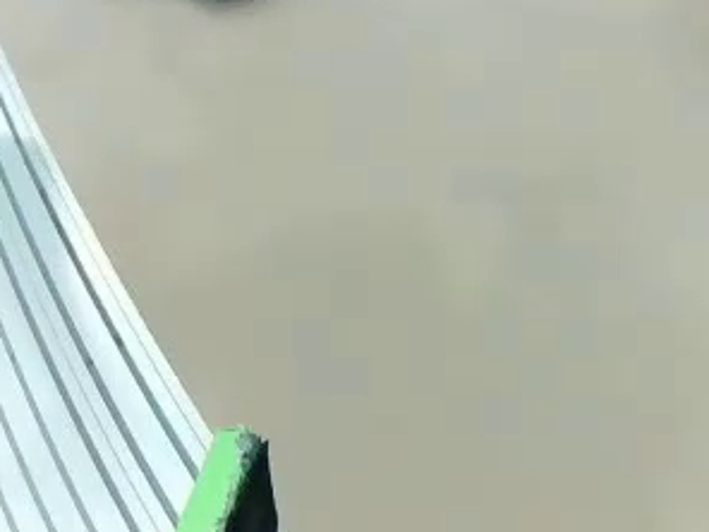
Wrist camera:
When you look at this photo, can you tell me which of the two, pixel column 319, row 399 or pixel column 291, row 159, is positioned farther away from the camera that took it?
pixel column 291, row 159
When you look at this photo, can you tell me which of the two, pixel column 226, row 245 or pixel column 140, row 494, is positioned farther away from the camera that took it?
pixel column 140, row 494
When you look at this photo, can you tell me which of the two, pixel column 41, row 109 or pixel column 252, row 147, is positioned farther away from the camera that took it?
pixel column 41, row 109
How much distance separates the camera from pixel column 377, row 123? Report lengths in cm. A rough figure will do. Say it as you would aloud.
fifty-two centimetres
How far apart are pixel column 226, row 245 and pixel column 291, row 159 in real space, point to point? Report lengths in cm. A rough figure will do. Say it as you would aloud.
seven centimetres
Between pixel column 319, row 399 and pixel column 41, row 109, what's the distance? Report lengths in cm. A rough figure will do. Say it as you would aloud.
thirty-four centimetres
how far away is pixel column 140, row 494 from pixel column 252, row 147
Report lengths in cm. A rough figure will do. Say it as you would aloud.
twenty-seven centimetres
